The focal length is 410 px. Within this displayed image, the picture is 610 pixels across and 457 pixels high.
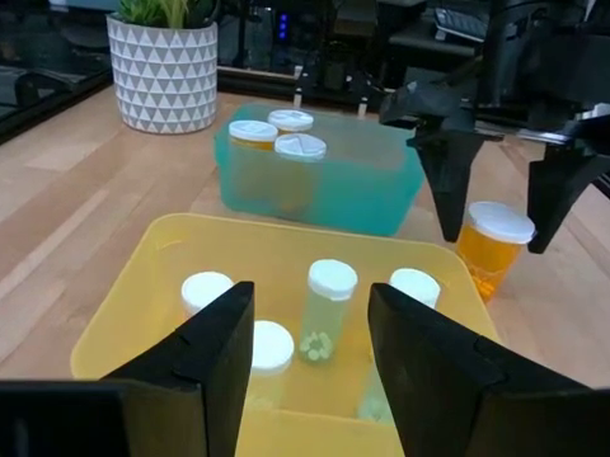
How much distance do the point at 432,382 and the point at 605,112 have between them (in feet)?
1.034

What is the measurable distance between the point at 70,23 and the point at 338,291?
2.596 metres

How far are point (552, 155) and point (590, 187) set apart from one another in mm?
302

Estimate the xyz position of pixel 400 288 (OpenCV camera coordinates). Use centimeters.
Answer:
(5.3, 3.4, 23.3)

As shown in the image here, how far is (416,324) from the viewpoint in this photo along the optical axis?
81mm

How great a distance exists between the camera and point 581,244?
0.427 meters

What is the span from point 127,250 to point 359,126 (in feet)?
0.890

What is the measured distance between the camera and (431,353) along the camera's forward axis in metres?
0.072

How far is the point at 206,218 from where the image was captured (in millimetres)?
252

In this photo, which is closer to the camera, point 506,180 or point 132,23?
point 132,23

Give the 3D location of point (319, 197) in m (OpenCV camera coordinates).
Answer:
(0.012, -0.028, 0.373)

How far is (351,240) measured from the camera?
0.258 meters

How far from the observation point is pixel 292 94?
70.7 centimetres

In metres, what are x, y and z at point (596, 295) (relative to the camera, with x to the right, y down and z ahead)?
(0.242, 0.056, 0.357)

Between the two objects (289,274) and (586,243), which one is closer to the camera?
(289,274)

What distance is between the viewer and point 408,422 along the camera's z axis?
0.083 meters

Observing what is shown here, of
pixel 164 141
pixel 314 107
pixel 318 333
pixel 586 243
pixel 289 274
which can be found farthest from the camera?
pixel 314 107

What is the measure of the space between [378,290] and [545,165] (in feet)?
0.927

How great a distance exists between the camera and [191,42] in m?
0.470

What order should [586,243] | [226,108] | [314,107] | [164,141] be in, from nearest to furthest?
[586,243] < [164,141] < [226,108] < [314,107]

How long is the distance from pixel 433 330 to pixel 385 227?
0.316 meters

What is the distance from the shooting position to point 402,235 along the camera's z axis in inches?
15.61

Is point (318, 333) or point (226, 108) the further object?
point (226, 108)
